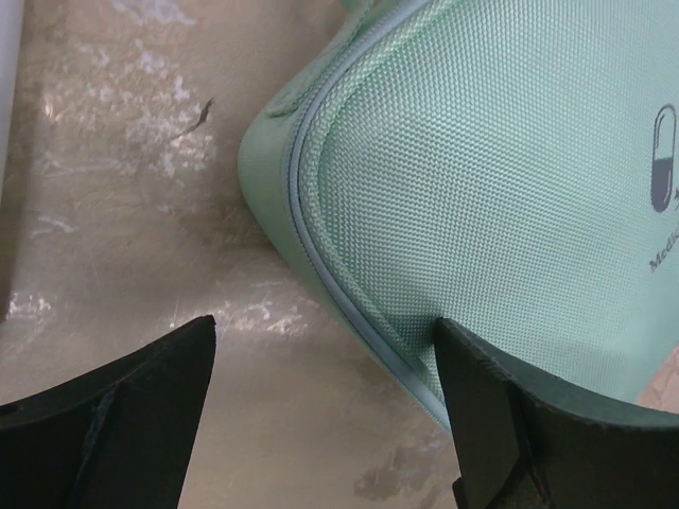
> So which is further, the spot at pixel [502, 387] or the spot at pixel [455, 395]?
spot at pixel [455, 395]
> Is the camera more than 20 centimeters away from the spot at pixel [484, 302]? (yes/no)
No
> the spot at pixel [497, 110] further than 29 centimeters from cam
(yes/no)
No
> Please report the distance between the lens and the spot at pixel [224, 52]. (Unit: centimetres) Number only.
17.6
